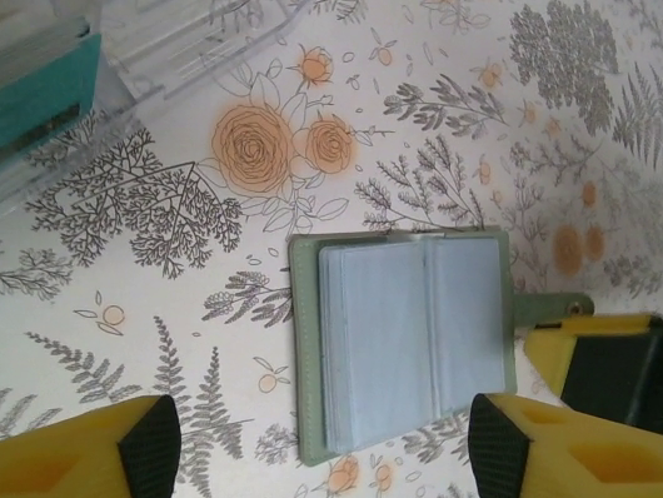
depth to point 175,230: 19.3 cm
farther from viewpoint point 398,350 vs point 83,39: Point 398,350
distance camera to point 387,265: 25.0 cm
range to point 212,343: 20.1 cm
